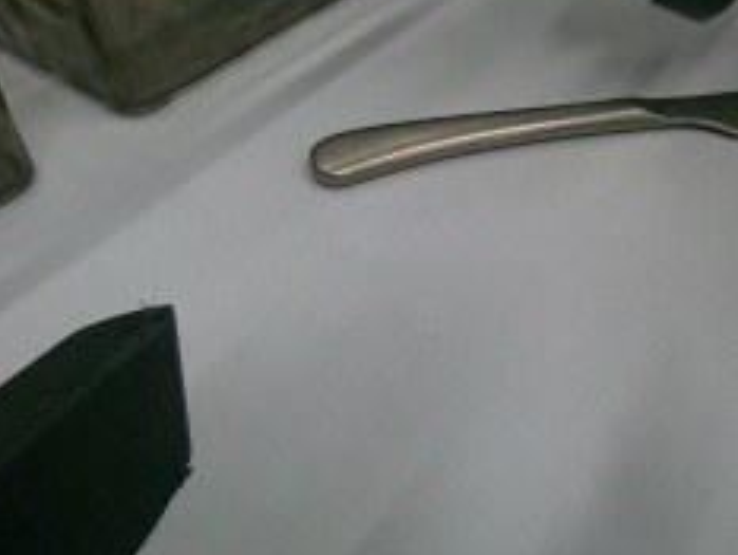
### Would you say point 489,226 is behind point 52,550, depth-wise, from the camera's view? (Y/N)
Y

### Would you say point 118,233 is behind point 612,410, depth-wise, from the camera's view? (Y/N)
Y

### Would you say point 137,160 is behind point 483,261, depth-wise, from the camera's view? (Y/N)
Y

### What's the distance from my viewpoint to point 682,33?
roughly 10.2 inches

